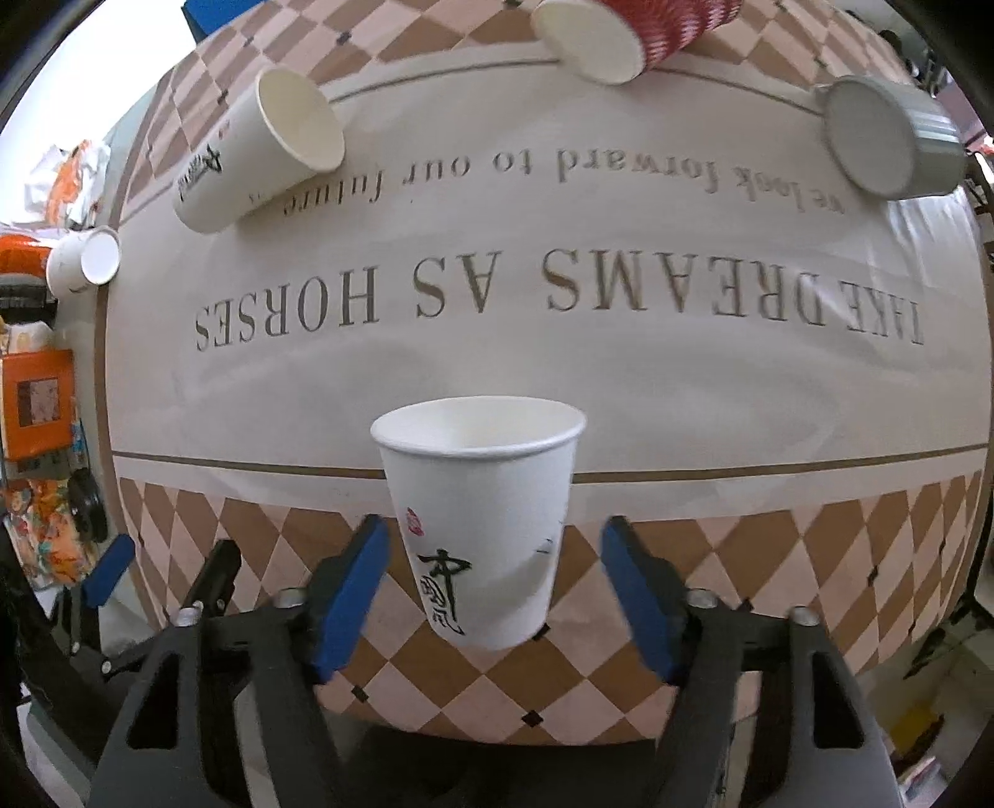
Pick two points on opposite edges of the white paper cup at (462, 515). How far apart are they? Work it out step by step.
Actual size ~ 5.8 cm
Endpoints: (392, 501), (563, 535)
Apparent size = sqrt((563 - 392)**2 + (535 - 501)**2) = 174 px
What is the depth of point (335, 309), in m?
0.172
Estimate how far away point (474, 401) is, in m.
0.161
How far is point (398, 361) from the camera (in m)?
0.171
